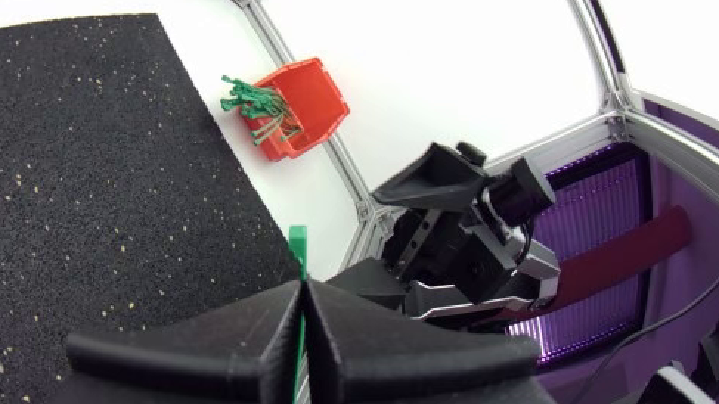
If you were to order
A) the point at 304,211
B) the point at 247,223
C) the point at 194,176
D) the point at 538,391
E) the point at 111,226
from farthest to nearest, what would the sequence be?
the point at 304,211, the point at 247,223, the point at 194,176, the point at 111,226, the point at 538,391

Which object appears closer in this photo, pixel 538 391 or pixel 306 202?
pixel 538 391

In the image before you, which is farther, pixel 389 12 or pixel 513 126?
pixel 513 126

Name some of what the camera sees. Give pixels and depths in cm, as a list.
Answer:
- red box [313,90]: 68.9 cm

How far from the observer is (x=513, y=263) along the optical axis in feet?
0.84

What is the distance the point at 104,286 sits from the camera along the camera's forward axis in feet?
0.79

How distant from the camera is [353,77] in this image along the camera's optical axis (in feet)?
2.57

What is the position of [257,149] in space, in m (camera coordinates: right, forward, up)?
(-0.181, 0.575, 0.095)

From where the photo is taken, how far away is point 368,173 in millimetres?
887

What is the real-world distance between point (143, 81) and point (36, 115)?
17.3 centimetres

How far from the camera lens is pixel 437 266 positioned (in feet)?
0.89

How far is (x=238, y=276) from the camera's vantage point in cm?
41.2

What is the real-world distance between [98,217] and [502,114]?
2.671 ft

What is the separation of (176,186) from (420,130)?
0.60m

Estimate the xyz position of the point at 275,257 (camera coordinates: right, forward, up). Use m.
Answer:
(-0.127, 0.496, -0.086)

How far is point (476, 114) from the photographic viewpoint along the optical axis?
2.496ft

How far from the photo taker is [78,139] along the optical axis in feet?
0.83

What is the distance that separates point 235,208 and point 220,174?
0.177 feet
